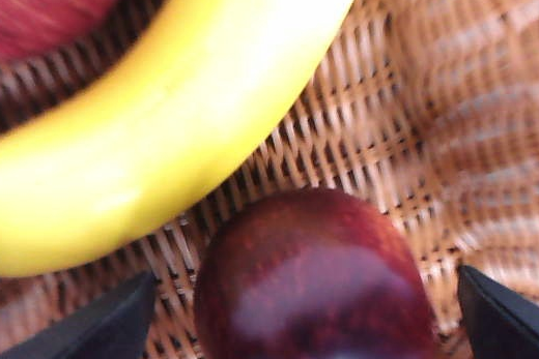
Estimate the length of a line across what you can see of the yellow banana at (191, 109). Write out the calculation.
True size ≈ 4.1 cm
Edges: (132, 48), (242, 161)
Size in the image = √((242 - 132)² + (161 - 48)²) = 158 px
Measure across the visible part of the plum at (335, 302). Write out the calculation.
True size ≈ 6.1 cm
Edges: (194, 302), (429, 302)
Size in the image = 429 - 194 = 235 px
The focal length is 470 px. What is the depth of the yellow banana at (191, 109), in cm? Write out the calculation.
Distance = focal length × true size / size in the image = 470 × 4.1 / 158 = 12.2 cm
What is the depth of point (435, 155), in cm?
16.3
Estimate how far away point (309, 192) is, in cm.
13.0
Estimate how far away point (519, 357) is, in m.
0.092
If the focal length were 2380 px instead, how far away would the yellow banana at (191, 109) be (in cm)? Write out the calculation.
Distance = focal length × true size / size in the image = 2380 × 4.1 / 158 = 61.8 cm
